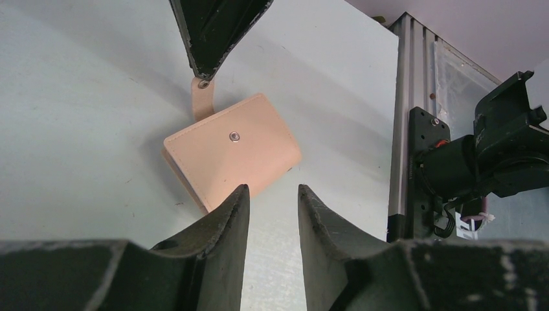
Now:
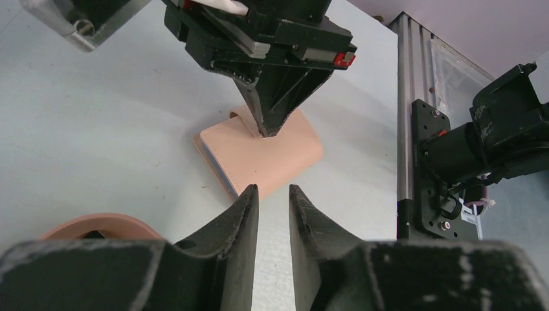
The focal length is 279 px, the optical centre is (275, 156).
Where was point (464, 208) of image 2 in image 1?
[461, 223]
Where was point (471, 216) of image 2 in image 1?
[468, 232]
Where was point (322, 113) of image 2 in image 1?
[311, 122]
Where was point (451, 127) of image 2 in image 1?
[451, 137]
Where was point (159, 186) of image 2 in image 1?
[129, 203]
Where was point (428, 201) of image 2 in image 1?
[421, 216]
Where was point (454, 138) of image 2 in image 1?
[450, 149]
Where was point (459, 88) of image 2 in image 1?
[463, 94]
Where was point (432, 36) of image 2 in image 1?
[436, 38]
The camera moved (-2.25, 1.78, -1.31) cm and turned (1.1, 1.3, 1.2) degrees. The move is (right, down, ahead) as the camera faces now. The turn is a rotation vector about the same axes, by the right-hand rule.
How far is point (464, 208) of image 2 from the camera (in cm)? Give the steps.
In image 1: (461, 223)
Lens distortion: small
Corrected for the turn = (461, 223) rotated by (-1.1, -1.3, -1.2) degrees = (454, 224)
Parallax in y = 224 − 208 = 16 px
Pixels from centre = 224 − 156 = 68 px
Depth = (focal length × move down − pixels from centre × move ahead) ÷ parallax = (279 × 1.78 − 68 × (-1.31)) ÷ 16 = (496.62 − (-89.08)) ÷ 16 = 585.7 ÷ 16 = 36.6 cm
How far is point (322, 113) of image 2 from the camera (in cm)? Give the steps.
In image 1: (311, 122)
Lens distortion: small
Corrected for the turn = (311, 122) rotated by (-1.1, -1.3, -1.2) degrees = (304, 127)
Parallax in x = 304 − 322 = -18 px
Pixels from centre = 304 − 275 = 29 px
Depth = (focal length × move right − pixels from centre × move ahead) ÷ parallax = (279 × (-2.25) − 29 × (-1.31)) ÷ (-18) = (-627.75 − (-37.99)) ÷ (-18) = -589.76 ÷ (-18) = 32.8 cm
